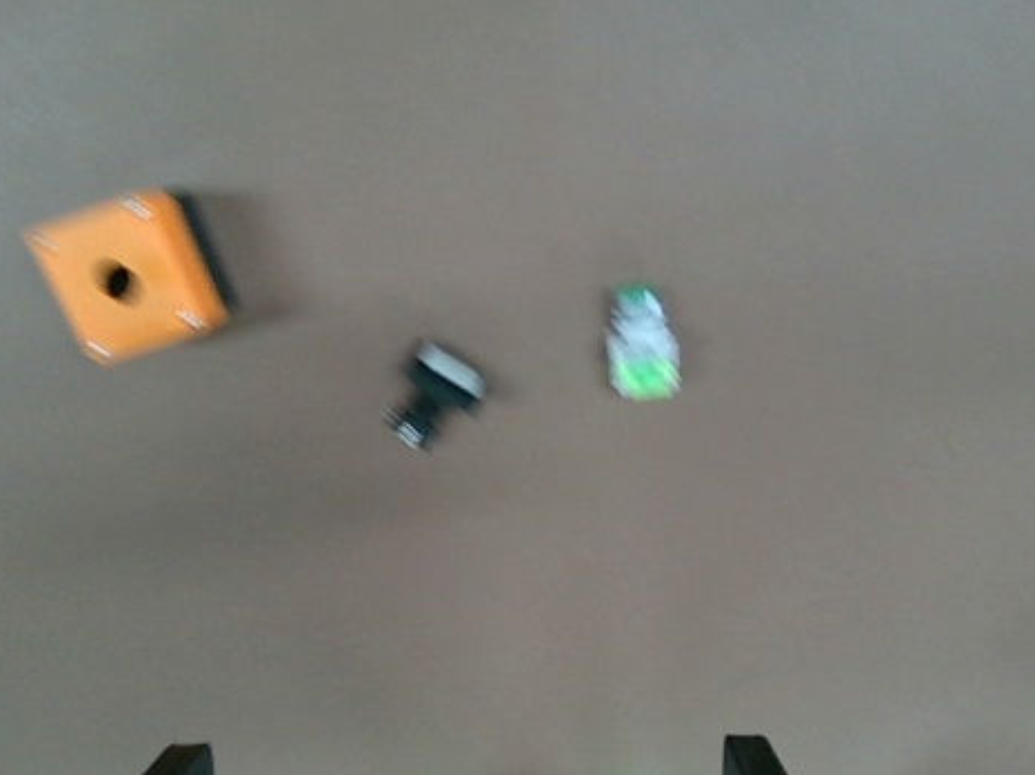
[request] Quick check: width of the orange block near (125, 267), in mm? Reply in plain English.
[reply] To grasp the orange block near (125, 267), the gripper must open about 82 millimeters.
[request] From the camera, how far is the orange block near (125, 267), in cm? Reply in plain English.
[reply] In camera coordinates, the orange block near (125, 267) has a depth of 47.9 centimeters.
